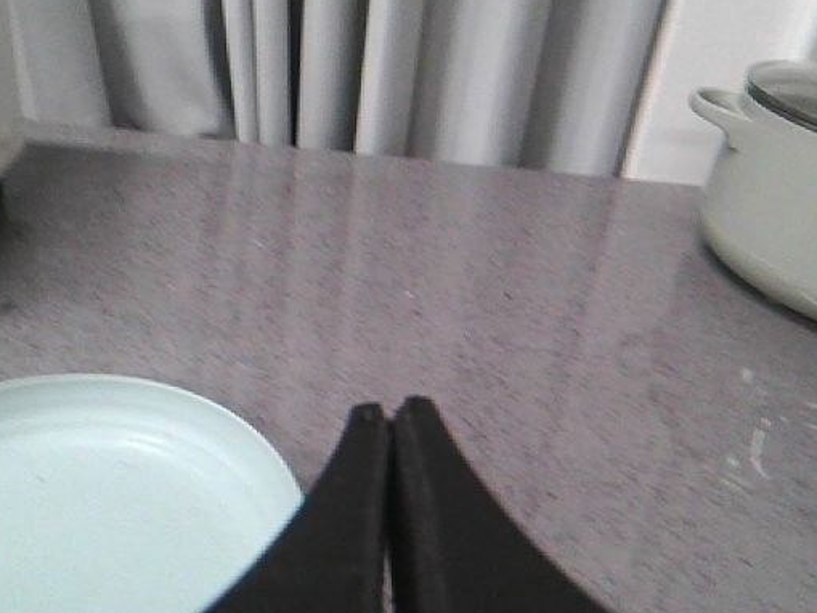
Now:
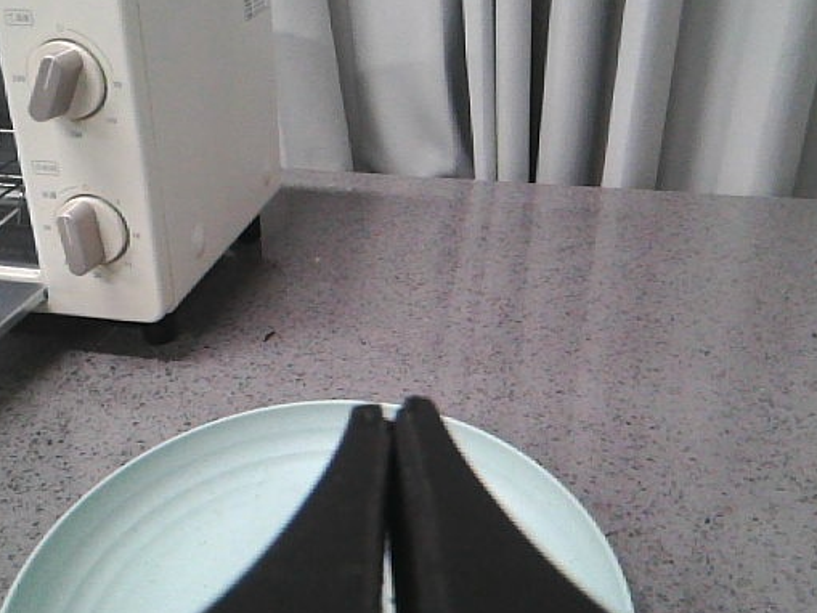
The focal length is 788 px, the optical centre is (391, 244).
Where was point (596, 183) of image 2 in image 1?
[350, 148]
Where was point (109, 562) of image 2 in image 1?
out of view
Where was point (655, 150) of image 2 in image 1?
[402, 119]
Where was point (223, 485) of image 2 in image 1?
out of view
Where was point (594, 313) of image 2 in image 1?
[330, 278]
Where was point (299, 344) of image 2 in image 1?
[38, 315]
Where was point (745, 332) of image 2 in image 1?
[453, 294]
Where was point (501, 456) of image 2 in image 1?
[221, 420]
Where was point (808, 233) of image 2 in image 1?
[519, 201]
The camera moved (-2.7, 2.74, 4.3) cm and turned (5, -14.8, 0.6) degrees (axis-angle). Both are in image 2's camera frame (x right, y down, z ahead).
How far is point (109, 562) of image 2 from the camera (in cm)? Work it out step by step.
Match in image 1: out of view, so can't triangulate
Depth ≈ 28.6 cm
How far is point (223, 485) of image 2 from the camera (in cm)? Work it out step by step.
Match in image 1: out of view, so can't triangulate
Depth ≈ 32.4 cm
